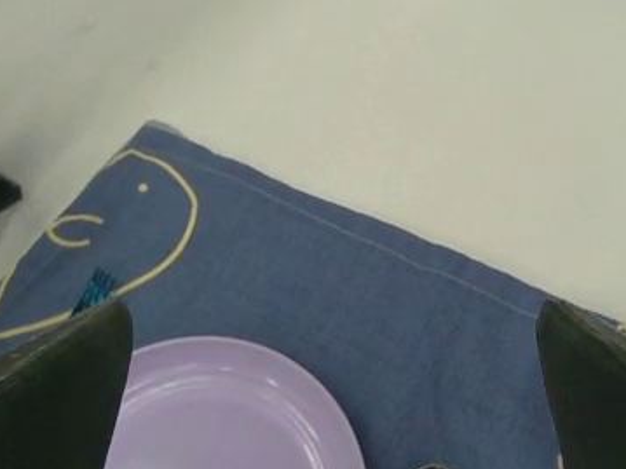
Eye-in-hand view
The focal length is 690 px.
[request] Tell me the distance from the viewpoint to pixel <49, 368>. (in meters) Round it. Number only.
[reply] 0.11
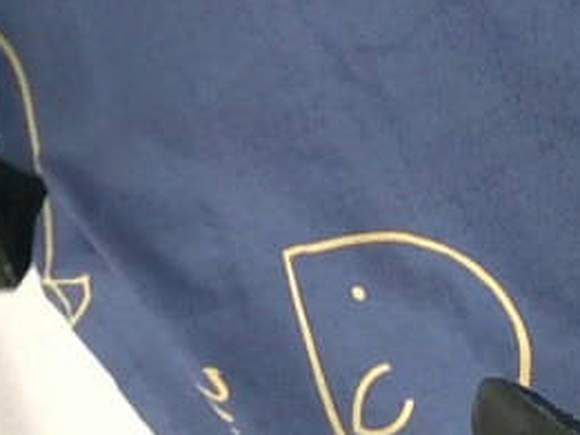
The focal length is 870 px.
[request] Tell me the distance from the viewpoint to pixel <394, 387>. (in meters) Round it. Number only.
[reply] 0.38
